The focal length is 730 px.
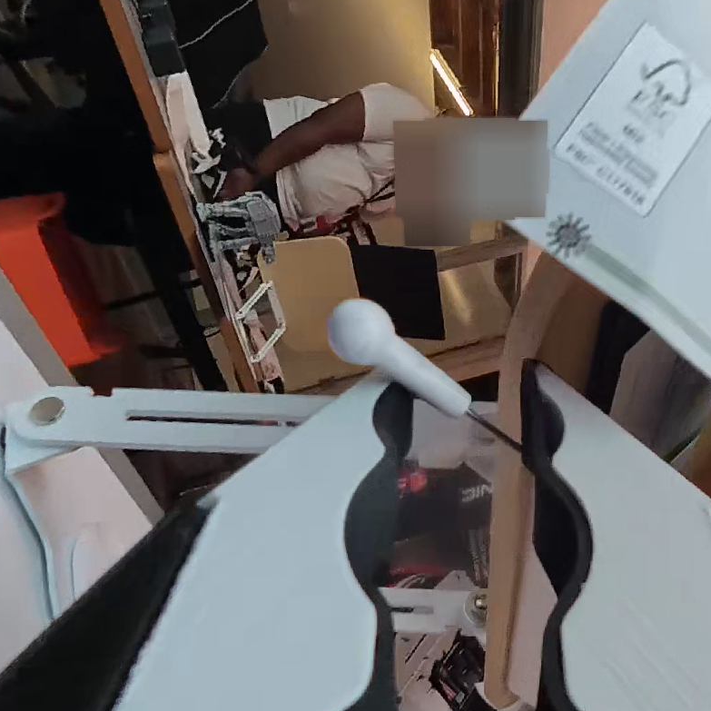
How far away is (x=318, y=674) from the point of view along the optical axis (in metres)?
0.071

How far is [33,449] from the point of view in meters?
0.237

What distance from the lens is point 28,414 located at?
241mm

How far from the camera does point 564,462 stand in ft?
0.326

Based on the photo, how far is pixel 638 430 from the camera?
16.5cm

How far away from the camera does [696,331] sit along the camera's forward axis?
0.115 metres

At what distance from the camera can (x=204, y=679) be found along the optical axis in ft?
0.239
